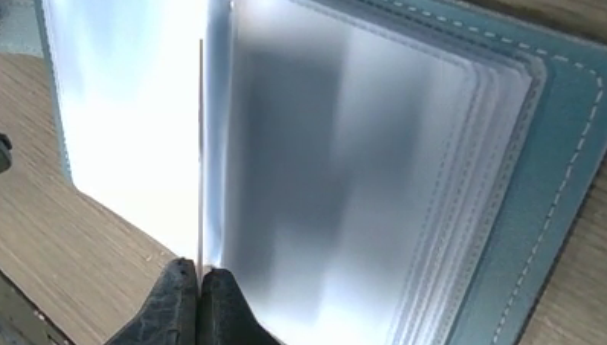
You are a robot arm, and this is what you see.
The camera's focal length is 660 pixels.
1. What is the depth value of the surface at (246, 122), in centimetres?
15.5 centimetres
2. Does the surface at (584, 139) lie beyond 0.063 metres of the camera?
yes
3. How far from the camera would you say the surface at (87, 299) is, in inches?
11.9 inches
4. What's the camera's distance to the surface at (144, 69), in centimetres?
17.2 centimetres
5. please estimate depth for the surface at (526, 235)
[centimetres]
12.8 centimetres
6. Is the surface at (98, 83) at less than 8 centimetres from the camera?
no
